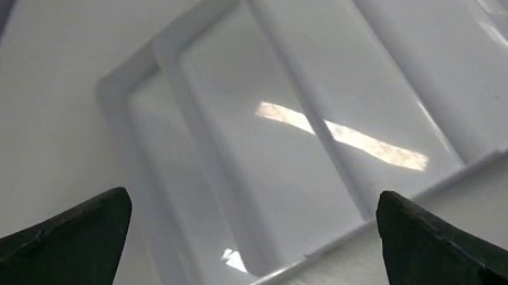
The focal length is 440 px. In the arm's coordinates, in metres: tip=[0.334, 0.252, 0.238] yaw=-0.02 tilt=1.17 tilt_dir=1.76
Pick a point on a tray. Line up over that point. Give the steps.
Tray: pixel (352, 67)
Going straight down, the gripper lands at: (387, 230)
Gap right in the picture ≈ -0.019 m
Gap up in the picture ≈ 0.136 m
Picture right, in the arm's axes = (cos(yaw), sin(yaw)) = (cos(-0.02), sin(-0.02)) = (1.000, -0.020)
Picture up, in the arm's axes = (-sin(yaw), cos(yaw)) = (0.020, 1.000)
Move = gap right * picture right + gap up * picture up = -0.019 * (1.000, -0.020) + 0.136 * (0.020, 1.000) = (-0.016, 0.136) m
New position = tip + move = (0.334, 0.252) + (-0.016, 0.136) = (0.318, 0.388) m
Length of the move = sqrt((-0.016)^2 + 0.136^2) = 0.137 m
Lined up to begin with (within 0.02 m)? 0.137 >= 0.02, so no
